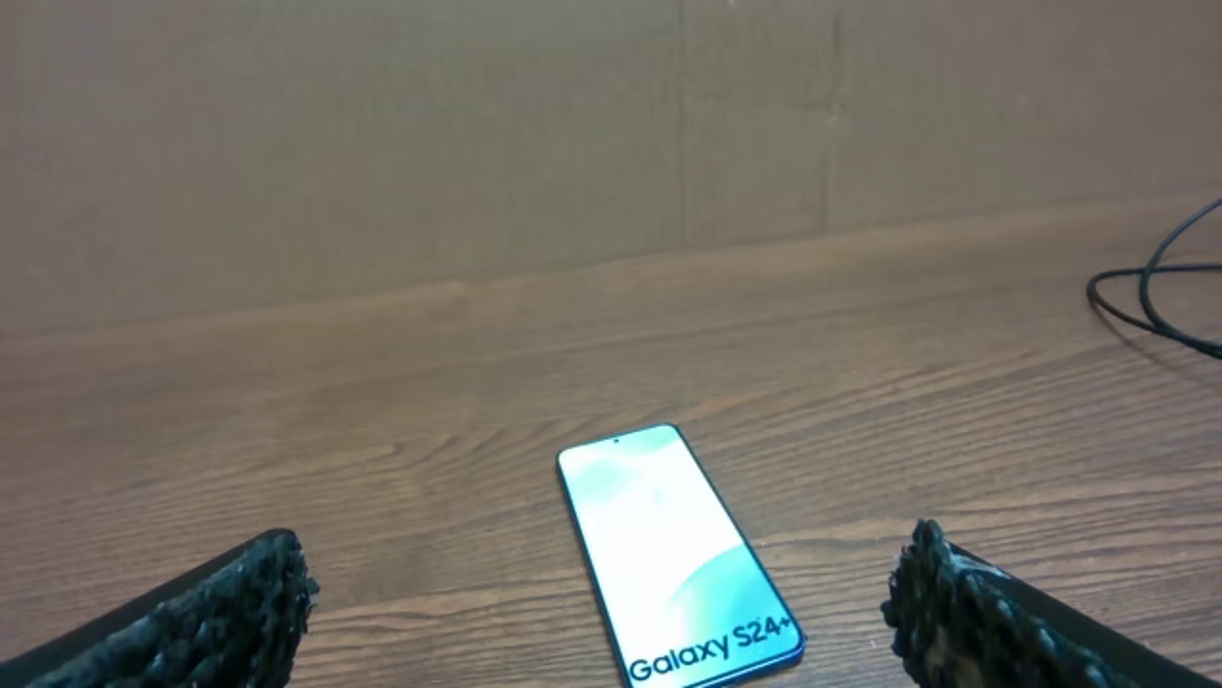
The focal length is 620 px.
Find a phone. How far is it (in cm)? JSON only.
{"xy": [701, 623], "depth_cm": 25.9}
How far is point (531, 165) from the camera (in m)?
0.556
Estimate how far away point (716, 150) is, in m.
0.575
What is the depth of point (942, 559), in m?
0.087
